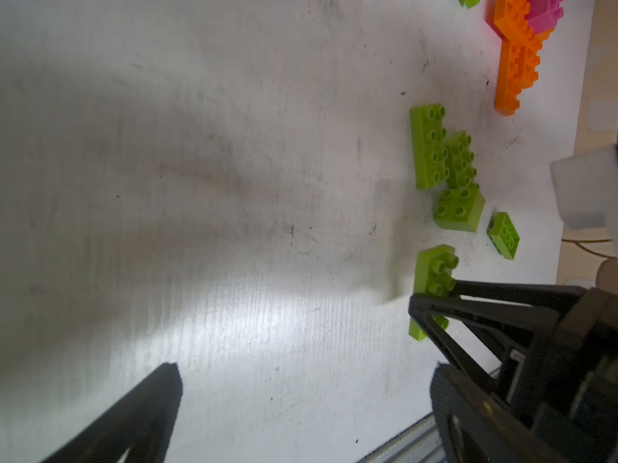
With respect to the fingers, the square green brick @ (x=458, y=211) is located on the right.
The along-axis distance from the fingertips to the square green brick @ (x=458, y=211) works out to 15 cm.
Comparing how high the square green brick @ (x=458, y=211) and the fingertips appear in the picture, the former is higher.
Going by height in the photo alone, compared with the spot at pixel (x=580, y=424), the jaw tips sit higher.
